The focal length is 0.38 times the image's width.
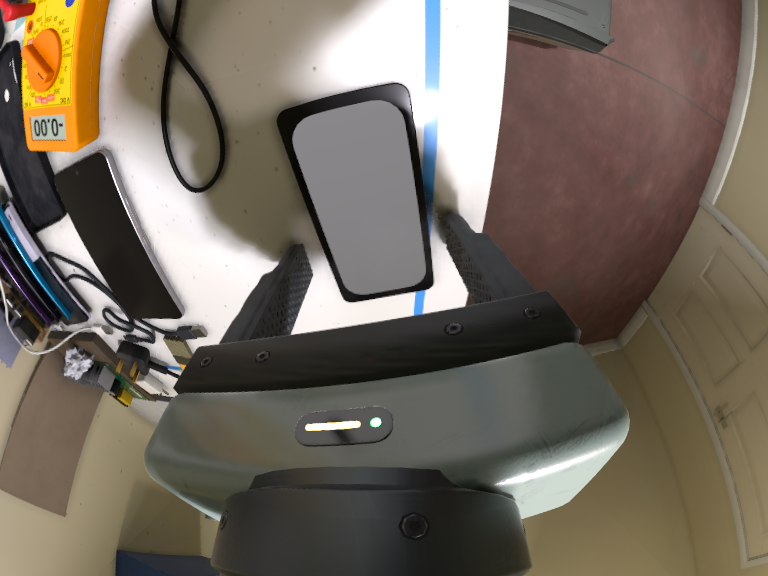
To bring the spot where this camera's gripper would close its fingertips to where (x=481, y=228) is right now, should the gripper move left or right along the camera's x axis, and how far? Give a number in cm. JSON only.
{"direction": "right", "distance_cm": 6.9}

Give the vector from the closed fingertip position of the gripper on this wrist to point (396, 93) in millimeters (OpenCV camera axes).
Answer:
(11, -67, -64)

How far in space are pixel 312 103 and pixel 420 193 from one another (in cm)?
7.7

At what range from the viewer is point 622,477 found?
1083 mm

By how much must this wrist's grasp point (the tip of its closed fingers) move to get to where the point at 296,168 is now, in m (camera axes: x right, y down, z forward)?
(-0.041, -0.037, -0.040)

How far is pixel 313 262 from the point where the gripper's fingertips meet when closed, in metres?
0.04

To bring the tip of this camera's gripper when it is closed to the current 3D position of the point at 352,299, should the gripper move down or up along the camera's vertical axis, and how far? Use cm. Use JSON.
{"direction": "down", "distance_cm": 3.5}

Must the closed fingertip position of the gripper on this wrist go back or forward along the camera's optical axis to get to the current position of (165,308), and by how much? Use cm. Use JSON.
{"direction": "forward", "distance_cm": 2.1}

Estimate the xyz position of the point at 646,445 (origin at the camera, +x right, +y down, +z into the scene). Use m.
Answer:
(1.718, 1.031, 1.177)

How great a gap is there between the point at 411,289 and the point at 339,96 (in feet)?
0.45

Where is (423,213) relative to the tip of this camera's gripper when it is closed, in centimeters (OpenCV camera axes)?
(2.9, -1.7, -1.5)

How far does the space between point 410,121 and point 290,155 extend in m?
0.06

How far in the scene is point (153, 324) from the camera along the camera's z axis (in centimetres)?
23.1

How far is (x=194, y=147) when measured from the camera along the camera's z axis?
0.13m

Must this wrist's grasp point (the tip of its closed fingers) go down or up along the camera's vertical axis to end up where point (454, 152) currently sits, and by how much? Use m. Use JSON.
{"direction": "up", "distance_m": 0.047}

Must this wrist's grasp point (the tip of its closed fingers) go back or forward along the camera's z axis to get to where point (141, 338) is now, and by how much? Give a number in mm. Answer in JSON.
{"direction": "forward", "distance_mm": 59}

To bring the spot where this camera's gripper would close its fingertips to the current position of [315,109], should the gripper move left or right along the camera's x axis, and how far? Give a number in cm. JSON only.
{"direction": "left", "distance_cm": 2.8}

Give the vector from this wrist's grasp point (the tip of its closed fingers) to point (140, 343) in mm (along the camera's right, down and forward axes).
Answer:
(-275, 90, 70)

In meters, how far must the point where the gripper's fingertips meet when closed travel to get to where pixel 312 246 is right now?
0.04

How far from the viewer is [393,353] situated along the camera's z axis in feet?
0.22
